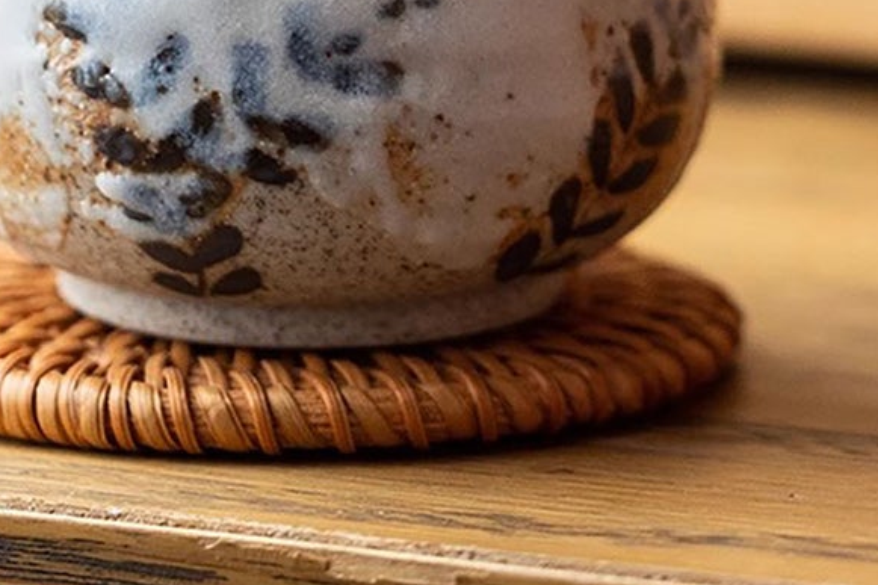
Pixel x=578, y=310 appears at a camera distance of 512 mm.
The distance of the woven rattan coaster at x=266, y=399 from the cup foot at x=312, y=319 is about 13 mm.
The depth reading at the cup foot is 487 mm.
